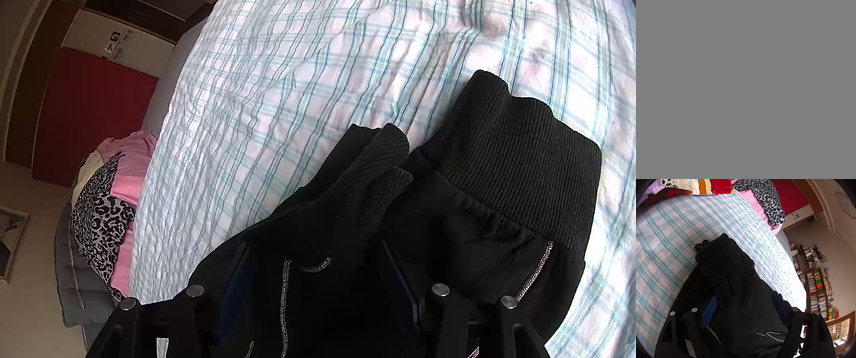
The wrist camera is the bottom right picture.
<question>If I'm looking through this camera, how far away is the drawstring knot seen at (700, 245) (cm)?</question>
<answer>The camera is 13.6 cm from the drawstring knot seen at (700, 245).</answer>
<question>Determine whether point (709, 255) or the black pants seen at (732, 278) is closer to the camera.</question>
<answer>Point (709, 255) is closer to the camera.</answer>
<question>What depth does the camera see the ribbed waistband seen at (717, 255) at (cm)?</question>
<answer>It's 12.7 cm away.</answer>
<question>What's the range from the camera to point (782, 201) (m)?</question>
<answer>Close to 2.033 m.</answer>
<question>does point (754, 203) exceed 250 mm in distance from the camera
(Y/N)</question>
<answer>Y</answer>
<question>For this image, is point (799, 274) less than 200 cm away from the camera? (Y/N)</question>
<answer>N</answer>
